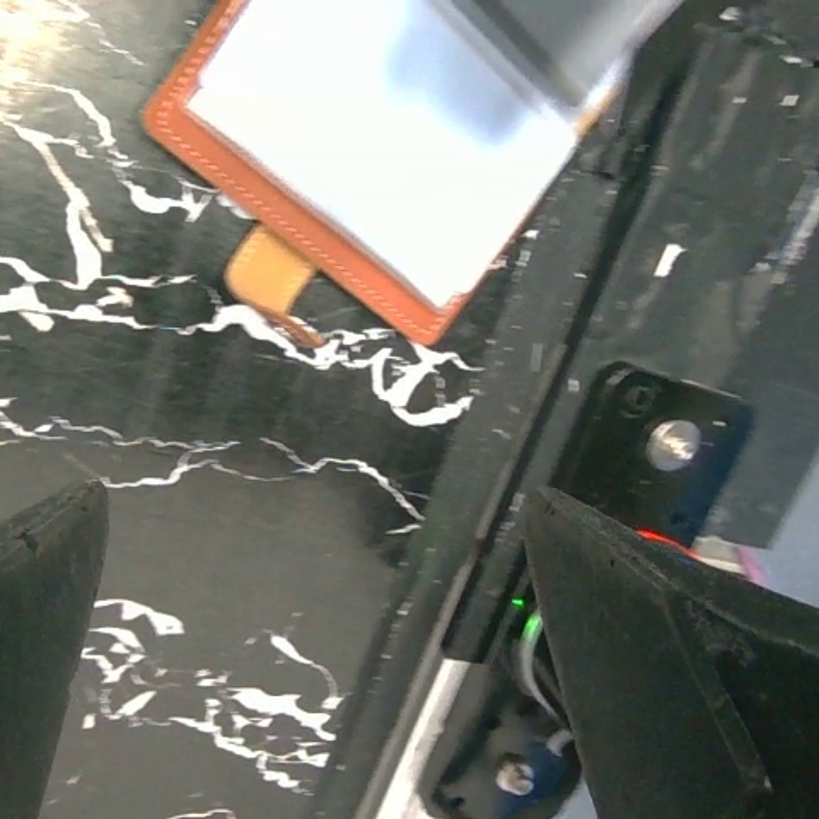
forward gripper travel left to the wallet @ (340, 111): 10.5 cm.
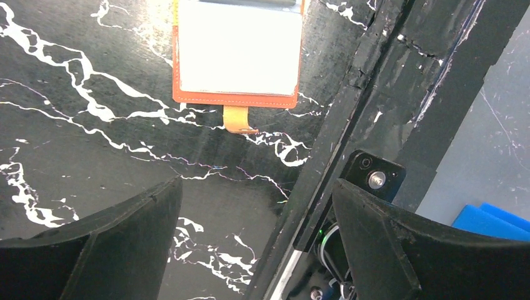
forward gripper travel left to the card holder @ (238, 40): 12.0 cm.
